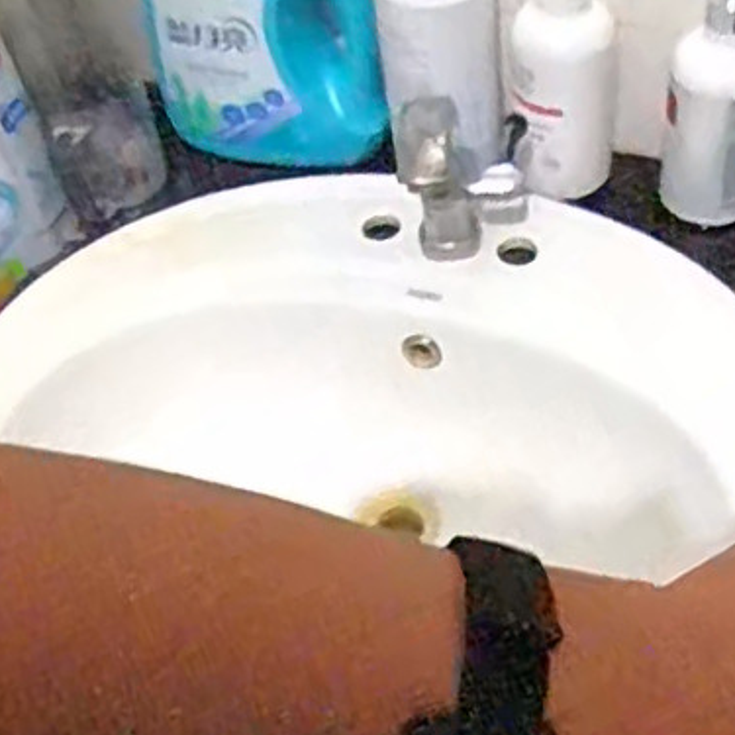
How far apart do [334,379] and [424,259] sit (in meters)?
0.104

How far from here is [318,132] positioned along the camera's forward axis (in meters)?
0.837

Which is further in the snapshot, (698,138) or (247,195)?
(247,195)

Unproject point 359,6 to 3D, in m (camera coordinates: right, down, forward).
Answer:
(-0.006, -0.243, 0.742)

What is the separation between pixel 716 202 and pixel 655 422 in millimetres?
160

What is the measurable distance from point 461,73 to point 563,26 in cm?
7.7

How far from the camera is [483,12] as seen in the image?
731 mm

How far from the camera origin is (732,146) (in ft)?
2.343

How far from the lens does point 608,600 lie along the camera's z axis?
0.949 ft

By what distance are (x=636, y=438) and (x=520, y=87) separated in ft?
0.812

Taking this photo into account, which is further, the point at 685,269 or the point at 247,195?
the point at 247,195

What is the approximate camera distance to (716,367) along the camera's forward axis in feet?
2.311

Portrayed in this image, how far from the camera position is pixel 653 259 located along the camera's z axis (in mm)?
730

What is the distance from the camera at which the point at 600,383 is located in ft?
2.405

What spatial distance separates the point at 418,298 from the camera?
76.3cm

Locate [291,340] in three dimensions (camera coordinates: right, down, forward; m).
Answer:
(-0.052, -0.020, 0.784)

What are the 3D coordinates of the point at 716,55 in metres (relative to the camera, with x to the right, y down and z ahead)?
(0.220, -0.197, 0.680)

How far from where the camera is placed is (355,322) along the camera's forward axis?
77.6cm

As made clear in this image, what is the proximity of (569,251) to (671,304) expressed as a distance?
0.262 feet

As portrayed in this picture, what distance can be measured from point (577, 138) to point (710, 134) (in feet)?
0.311

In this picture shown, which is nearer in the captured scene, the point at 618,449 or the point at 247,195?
the point at 618,449
